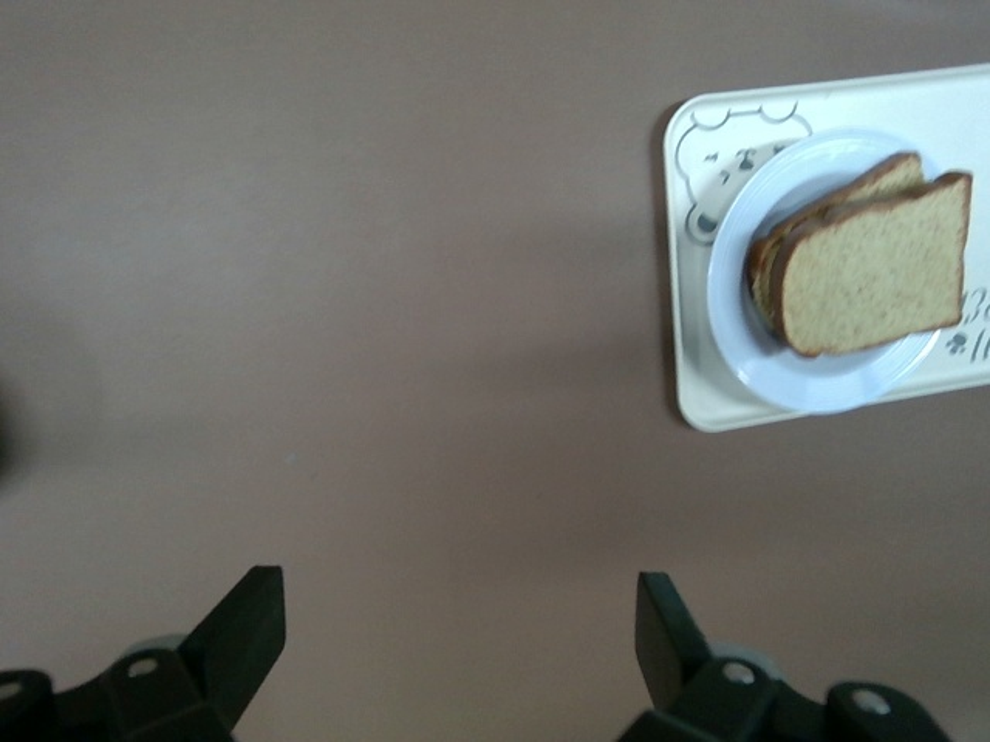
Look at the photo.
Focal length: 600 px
[request] Work out how far left or right the plate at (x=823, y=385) is from the claw.
[reply] Maybe 28.3 centimeters right.
[request] Work out how far left or right the cream bear-printed tray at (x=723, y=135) is from the claw.
[reply] Maybe 18.4 centimeters right.
[request] Is the gripper going to be short of the cream bear-printed tray even after moving 60 centimeters in the direction it points?
[reply] No
